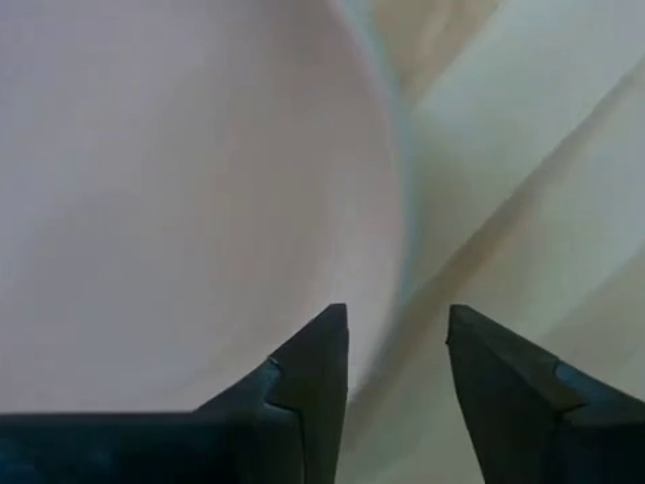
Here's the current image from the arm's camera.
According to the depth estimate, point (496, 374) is 2.9 in from the camera.
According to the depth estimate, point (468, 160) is 5.3 in from the camera.
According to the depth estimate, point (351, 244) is 5.7 in from the camera.
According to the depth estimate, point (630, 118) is 5.0 in from the camera.
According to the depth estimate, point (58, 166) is 5.9 in from the camera.
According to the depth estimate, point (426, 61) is 5.1 in from the camera.
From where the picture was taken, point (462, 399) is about 3.6 in away.
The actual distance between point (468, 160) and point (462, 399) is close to 3.0 in.
